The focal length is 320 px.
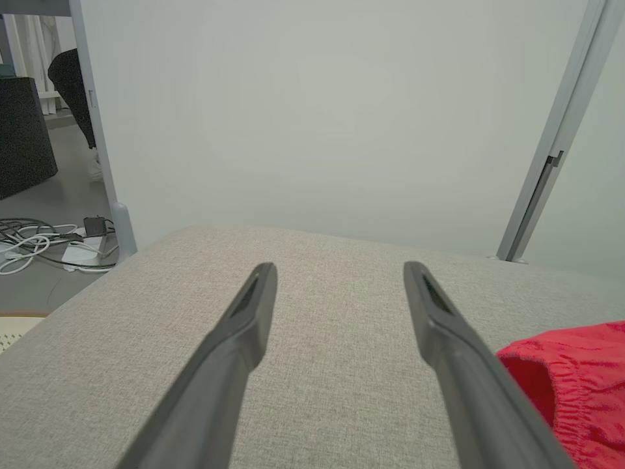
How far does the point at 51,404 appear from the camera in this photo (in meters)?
0.231

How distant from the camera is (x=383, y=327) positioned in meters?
0.293

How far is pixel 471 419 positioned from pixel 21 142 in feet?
6.404

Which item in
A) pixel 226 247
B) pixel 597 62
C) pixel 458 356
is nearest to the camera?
pixel 458 356

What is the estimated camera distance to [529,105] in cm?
58.7

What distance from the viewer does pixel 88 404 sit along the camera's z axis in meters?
0.229

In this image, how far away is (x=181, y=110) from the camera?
2.415ft

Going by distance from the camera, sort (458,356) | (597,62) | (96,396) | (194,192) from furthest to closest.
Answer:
1. (194,192)
2. (597,62)
3. (96,396)
4. (458,356)

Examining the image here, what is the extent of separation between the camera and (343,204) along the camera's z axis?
753 millimetres

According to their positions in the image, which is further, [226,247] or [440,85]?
[440,85]

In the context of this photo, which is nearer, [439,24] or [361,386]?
[361,386]

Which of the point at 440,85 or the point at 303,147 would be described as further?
the point at 303,147

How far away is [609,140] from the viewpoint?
0.583m

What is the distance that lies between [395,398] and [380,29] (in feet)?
2.052

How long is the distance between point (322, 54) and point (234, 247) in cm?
43.2

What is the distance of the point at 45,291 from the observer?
95.5cm

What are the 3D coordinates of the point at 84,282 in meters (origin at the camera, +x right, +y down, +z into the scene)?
(-0.669, 0.143, 0.996)

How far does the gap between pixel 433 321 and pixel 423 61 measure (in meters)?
0.656

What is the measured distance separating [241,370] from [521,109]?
72.8 cm

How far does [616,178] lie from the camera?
0.607m

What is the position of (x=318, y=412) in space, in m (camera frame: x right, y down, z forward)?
(0.004, 0.125, 0.219)

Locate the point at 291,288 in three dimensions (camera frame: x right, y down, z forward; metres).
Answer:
(-0.023, 0.059, 0.351)

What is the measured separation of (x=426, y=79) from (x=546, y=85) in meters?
0.229
